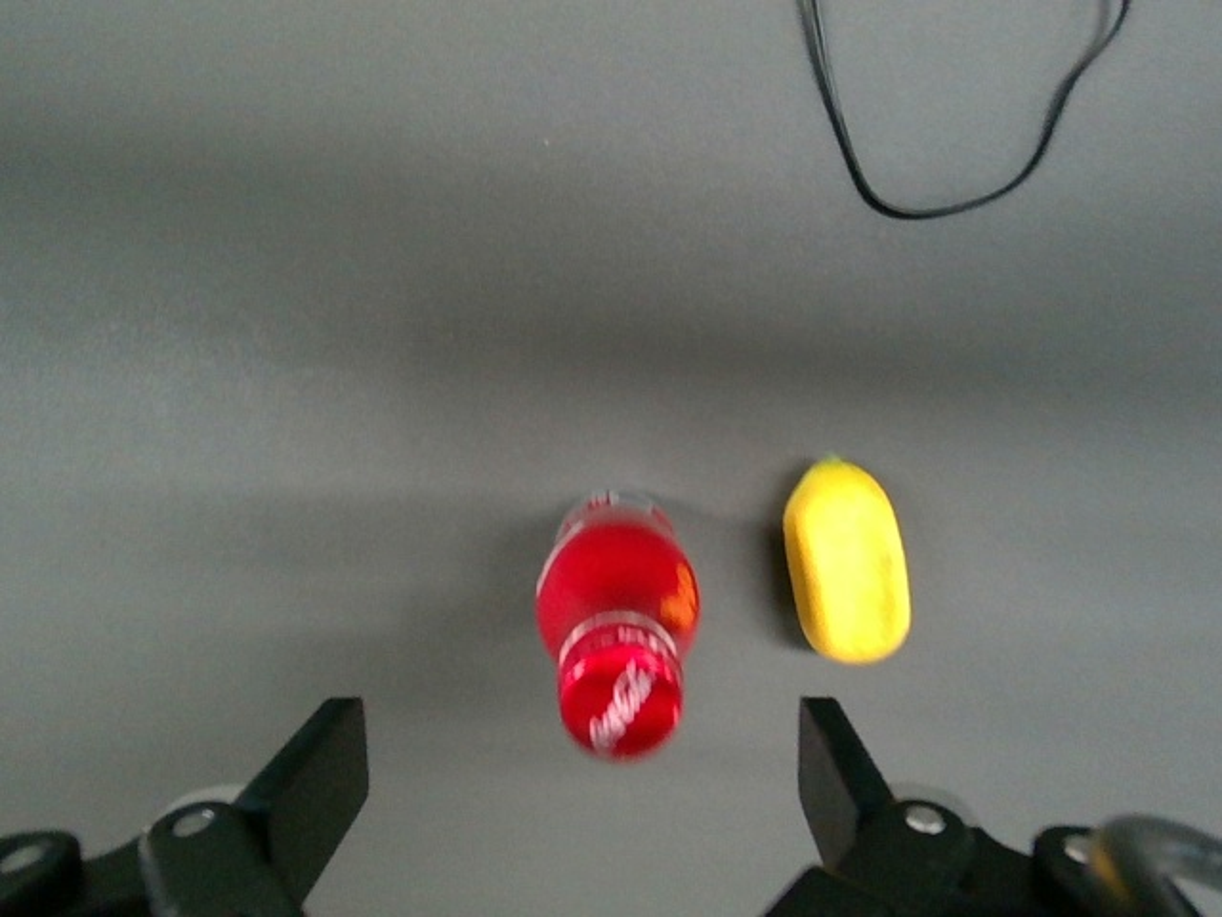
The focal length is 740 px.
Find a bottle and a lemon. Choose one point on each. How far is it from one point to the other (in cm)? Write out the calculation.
Bottle: at (617, 648), depth ≈ 16.2 cm
Lemon: at (844, 562), depth ≈ 29.5 cm
Gap across the image ≈ 9.1 cm
Depth gap = 29.5 - 16.2 = 13.3 cm
Distance = √(gap across the image² + depth gap²) = √(9.1² + 13.3²) = 16.1 cm
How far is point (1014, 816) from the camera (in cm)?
34.7
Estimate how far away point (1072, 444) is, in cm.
34.1
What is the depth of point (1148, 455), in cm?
34.3
